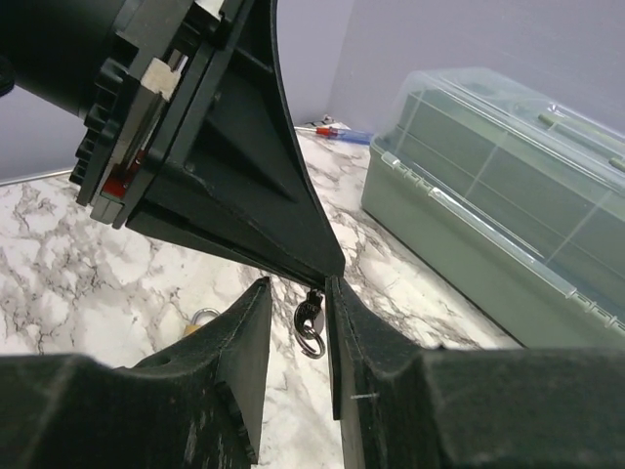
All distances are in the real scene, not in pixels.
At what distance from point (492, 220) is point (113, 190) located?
1.337 ft

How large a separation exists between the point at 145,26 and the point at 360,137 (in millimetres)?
696

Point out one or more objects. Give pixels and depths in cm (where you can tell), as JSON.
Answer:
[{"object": "table", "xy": [59, 234], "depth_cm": 43.0}, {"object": "brass padlock", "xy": [199, 319]}, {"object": "key", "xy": [312, 319], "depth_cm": 15.0}]

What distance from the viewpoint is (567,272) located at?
0.387 meters

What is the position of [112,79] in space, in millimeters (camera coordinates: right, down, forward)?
(-48, -37, 89)

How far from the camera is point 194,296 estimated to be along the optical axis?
410mm

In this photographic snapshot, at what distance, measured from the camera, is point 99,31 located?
0.104 metres

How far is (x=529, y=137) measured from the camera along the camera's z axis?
0.390m

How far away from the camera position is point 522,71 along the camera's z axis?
535 millimetres

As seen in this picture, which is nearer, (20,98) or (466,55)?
(20,98)

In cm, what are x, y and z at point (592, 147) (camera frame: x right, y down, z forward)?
(29.8, -9.7, 40.7)

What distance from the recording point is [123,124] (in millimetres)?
98

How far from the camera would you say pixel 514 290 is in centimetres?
43.5

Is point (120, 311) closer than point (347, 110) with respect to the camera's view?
Yes

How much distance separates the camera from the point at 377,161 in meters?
0.518

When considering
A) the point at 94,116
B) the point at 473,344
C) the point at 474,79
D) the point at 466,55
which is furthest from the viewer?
the point at 466,55

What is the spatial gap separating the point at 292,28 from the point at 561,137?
0.474m

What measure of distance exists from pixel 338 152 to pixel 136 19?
635 mm
